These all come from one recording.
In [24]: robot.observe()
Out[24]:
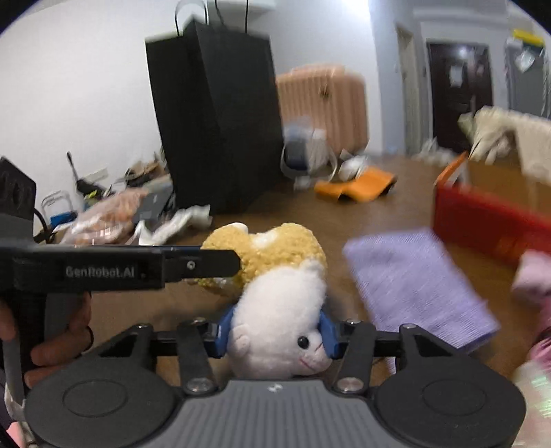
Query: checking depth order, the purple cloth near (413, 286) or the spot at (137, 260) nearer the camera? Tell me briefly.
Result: Going with the spot at (137, 260).
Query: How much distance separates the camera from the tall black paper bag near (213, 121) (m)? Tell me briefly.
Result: Maybe 0.311 m.
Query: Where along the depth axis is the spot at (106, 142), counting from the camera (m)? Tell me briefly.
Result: Close to 1.897 m.
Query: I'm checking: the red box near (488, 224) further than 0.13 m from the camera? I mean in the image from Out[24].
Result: Yes
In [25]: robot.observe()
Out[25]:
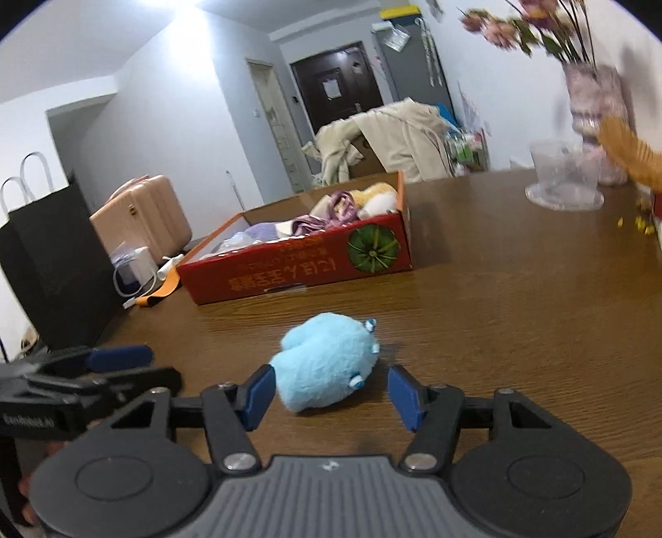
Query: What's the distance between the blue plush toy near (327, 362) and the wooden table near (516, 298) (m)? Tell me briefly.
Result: Around 0.178 m, point to point.
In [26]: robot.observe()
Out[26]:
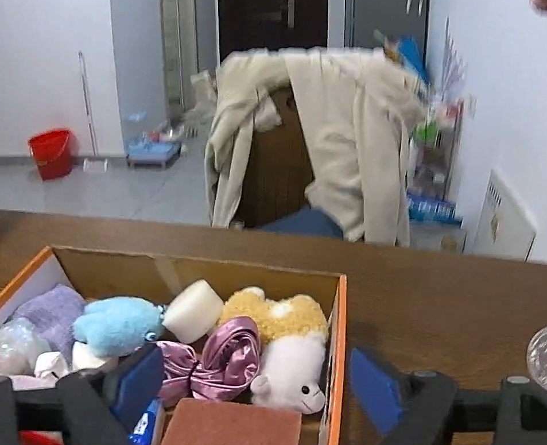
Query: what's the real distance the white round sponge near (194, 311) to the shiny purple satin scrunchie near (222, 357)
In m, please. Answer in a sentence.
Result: They're about 0.063 m apart.
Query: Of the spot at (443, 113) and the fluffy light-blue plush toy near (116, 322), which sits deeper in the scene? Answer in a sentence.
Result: The spot at (443, 113) is the farther one.
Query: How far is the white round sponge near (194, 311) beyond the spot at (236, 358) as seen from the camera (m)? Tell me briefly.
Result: Estimated 0.055 m.
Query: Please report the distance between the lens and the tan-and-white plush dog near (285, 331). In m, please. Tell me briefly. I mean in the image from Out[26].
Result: Roughly 0.352 m from the viewpoint.
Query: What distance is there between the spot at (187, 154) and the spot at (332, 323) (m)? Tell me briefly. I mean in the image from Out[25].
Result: About 3.217 m apart.
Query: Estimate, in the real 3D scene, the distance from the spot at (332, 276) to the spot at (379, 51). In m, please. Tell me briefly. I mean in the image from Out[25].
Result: Approximately 2.943 m.
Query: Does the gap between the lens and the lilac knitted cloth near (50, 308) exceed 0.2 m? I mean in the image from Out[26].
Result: Yes
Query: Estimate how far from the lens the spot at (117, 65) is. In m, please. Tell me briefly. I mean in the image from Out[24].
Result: Around 1.654 m.
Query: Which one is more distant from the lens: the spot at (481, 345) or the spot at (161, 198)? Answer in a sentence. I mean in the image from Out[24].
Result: The spot at (161, 198) lies farther out.
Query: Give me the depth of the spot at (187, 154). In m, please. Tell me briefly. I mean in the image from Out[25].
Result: Around 2.647 m.
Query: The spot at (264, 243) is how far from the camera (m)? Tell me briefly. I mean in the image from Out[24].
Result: Roughly 0.166 m.
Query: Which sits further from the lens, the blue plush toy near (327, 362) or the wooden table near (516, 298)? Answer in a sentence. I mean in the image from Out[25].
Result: The wooden table lies farther out.
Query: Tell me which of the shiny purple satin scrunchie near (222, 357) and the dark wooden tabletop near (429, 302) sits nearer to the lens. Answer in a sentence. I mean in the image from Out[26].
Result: The shiny purple satin scrunchie is closest.
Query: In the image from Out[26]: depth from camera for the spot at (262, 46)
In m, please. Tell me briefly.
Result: Depth: 4.314 m.
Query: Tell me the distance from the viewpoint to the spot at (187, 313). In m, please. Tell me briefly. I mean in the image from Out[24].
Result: About 0.221 m from the camera.
